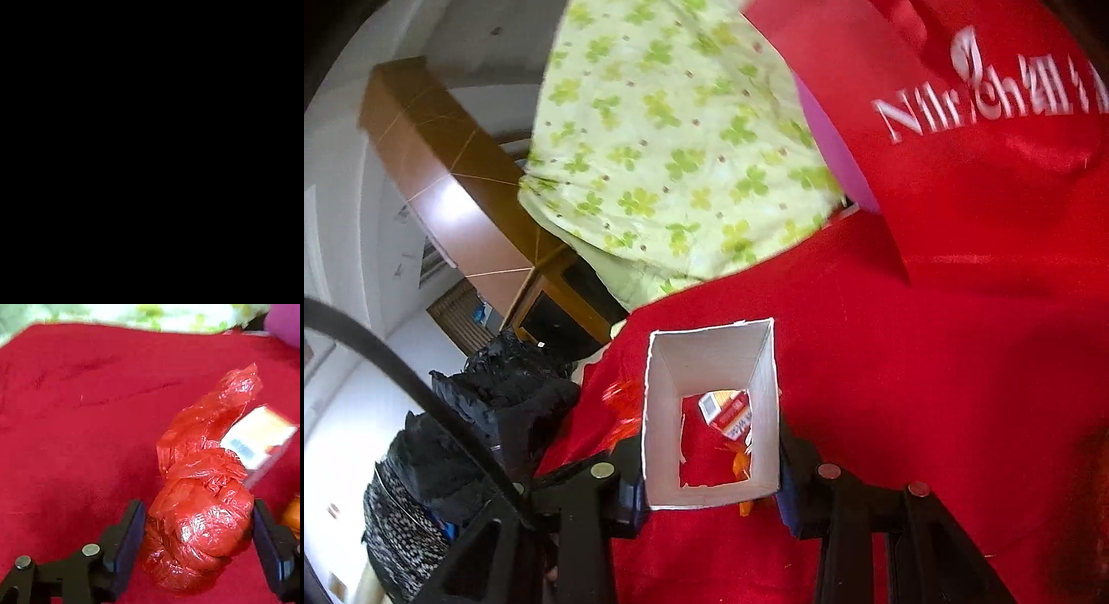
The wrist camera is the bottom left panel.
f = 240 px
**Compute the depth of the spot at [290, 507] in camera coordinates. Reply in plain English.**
The camera sees the spot at [290, 507] at a depth of 18 cm.

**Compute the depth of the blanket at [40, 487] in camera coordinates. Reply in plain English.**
The camera sees the blanket at [40, 487] at a depth of 27 cm.

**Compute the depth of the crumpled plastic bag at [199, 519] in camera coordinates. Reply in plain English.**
The camera sees the crumpled plastic bag at [199, 519] at a depth of 9 cm.

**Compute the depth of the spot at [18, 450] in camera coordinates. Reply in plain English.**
The camera sees the spot at [18, 450] at a depth of 32 cm.

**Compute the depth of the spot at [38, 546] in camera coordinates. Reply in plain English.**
The camera sees the spot at [38, 546] at a depth of 22 cm.

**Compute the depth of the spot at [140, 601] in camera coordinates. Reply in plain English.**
The camera sees the spot at [140, 601] at a depth of 18 cm.

